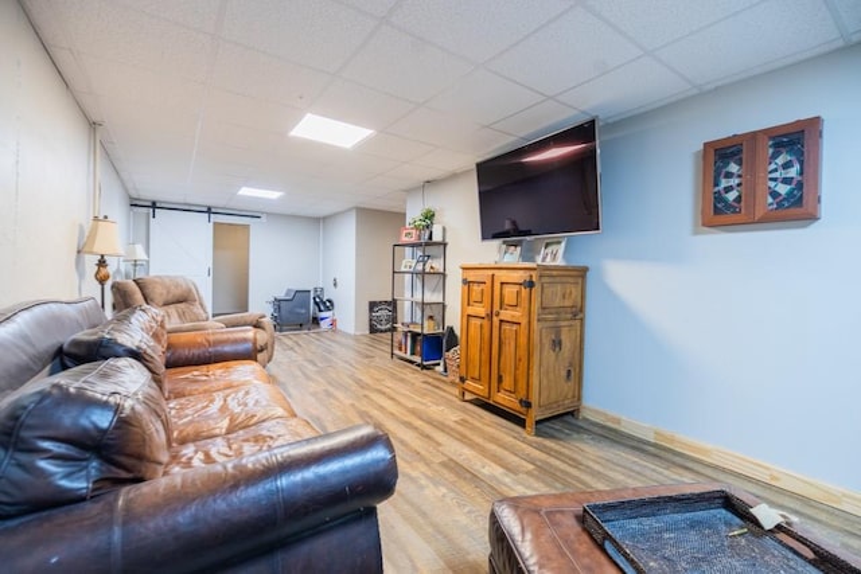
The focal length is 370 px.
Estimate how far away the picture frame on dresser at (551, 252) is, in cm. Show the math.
Edges: (540, 251), (564, 251)
Physical span ≈ 20.4 cm
Span in the image = 564 − 540 = 24 px
Depth = focal length × physical span ÷ span in the image = 370 × 20.4 ÷ 24 = 314.5 cm
